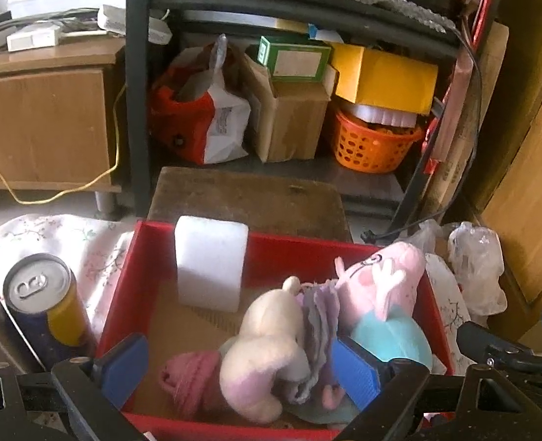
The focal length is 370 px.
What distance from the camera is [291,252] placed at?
35.7cm

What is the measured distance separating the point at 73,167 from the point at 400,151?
0.70 metres

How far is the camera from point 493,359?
13.4 cm

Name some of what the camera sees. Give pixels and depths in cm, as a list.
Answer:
- pink pig plush [383, 299]: 26.7 cm
- white foam block [212, 265]: 31.1 cm
- red box [342, 248]: 35.6 cm
- cream plush [268, 344]: 22.6 cm

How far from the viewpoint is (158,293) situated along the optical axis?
0.35m

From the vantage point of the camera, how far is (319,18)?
1.674ft

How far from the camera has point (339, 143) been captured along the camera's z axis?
0.81m

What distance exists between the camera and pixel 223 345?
12.53 inches

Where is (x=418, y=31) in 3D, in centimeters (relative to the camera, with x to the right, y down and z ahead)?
(25.0, -32.0, 52.3)

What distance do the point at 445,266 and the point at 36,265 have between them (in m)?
0.47

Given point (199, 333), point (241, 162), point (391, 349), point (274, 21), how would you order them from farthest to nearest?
point (274, 21), point (241, 162), point (199, 333), point (391, 349)

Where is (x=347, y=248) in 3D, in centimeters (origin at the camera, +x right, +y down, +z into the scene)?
(7.6, 2.7, 35.7)

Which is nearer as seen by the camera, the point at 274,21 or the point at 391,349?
the point at 391,349

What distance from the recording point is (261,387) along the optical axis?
231 mm

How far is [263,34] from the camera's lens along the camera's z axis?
2.817 ft

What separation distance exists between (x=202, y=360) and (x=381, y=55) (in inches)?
24.04

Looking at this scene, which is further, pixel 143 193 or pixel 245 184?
pixel 143 193

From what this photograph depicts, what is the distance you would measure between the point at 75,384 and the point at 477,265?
2.330 feet
